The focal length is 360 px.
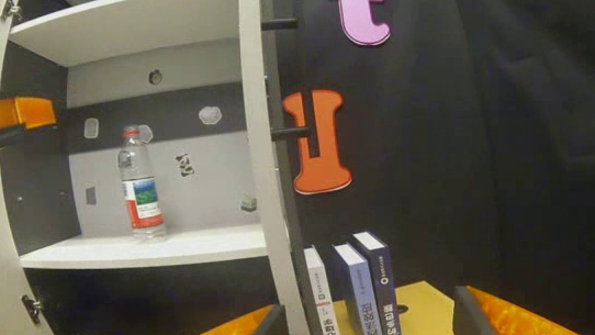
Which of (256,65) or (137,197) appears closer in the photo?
(256,65)

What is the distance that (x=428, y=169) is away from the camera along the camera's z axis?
1.01 meters

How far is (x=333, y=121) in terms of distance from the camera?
3.221 feet

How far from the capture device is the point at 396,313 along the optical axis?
24.97 inches

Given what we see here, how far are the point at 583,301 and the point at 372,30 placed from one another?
1175mm

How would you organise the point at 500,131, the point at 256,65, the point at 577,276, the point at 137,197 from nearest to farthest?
the point at 256,65 < the point at 137,197 < the point at 577,276 < the point at 500,131

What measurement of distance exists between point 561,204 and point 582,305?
1.229ft

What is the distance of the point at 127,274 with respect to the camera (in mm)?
776

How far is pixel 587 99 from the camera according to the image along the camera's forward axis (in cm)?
67.5

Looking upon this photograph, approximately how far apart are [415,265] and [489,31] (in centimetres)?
91.2

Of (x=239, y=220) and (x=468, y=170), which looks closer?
(x=239, y=220)

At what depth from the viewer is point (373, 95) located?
1.01m

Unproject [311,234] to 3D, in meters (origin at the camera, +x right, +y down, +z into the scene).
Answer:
(0.035, 0.216, 0.981)

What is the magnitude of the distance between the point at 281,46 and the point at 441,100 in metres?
0.53

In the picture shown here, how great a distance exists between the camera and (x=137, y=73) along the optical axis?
2.510 ft

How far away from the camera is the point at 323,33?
1.01 metres

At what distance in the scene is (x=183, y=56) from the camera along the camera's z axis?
769 mm

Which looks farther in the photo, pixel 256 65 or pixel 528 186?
pixel 528 186

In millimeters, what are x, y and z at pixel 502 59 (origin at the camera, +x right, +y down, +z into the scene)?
(649, -396, 939)

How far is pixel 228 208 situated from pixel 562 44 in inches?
40.25

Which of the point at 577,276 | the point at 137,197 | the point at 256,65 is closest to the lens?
the point at 256,65

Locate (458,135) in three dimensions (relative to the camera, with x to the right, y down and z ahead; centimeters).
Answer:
(50.4, -11.3, 101.6)

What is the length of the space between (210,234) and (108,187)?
13.01 inches
